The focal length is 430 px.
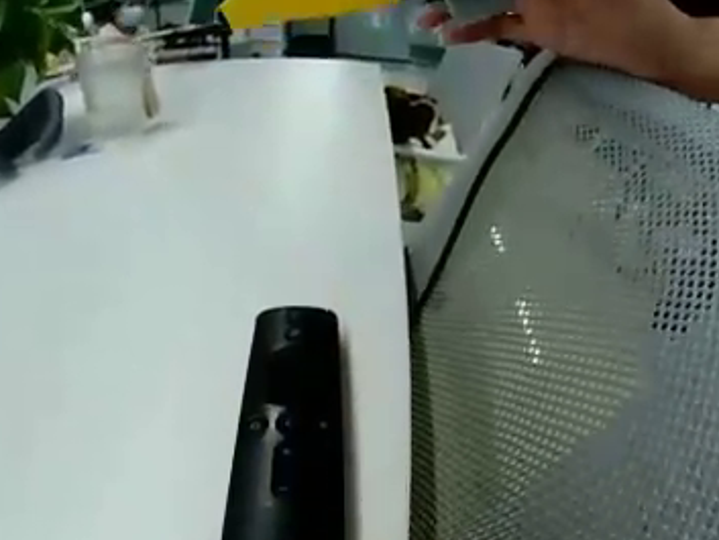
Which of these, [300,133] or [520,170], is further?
[300,133]

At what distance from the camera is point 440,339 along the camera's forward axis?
208 millimetres

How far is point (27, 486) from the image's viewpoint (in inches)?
4.45

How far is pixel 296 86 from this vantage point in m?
0.78

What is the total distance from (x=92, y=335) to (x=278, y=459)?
0.451ft

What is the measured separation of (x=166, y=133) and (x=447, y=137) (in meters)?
0.82

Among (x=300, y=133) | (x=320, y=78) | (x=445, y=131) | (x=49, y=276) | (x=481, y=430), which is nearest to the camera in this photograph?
(x=481, y=430)

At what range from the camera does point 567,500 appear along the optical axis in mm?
114

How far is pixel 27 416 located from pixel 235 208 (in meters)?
0.21

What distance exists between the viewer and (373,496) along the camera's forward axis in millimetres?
134

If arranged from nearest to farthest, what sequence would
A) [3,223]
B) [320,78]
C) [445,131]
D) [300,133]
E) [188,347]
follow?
1. [188,347]
2. [3,223]
3. [300,133]
4. [320,78]
5. [445,131]

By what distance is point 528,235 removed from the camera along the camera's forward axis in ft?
0.60

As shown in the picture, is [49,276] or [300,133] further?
[300,133]

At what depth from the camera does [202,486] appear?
13.1cm

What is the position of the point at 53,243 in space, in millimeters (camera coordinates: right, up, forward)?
(-220, 28, 258)

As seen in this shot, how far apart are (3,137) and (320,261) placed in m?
0.49

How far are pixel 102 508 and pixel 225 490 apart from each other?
0.153 ft

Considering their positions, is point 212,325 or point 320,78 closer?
point 212,325

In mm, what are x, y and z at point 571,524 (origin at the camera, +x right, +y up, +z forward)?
(71, -75, 107)

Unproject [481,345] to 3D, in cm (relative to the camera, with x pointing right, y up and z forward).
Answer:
(5.4, -3.1, 18.3)

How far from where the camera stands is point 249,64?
1.11 m

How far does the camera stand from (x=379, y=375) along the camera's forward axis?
0.601 ft

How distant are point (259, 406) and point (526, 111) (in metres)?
0.18
